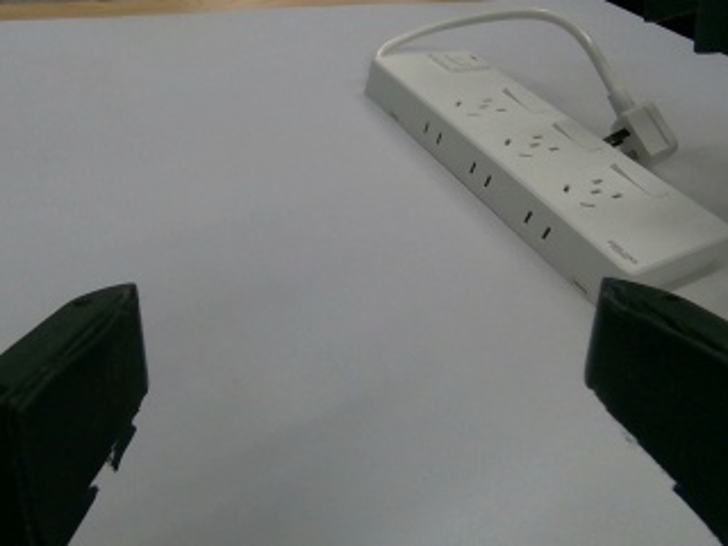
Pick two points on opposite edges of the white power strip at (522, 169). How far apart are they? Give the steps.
Real size ≈ 21.3 cm
Edges: (371, 66), (680, 276)
Apparent size = √((680 − 371)² + (276 − 66)²) = 374 px
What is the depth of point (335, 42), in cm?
40.1
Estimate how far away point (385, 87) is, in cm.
31.9
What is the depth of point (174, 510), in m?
0.140
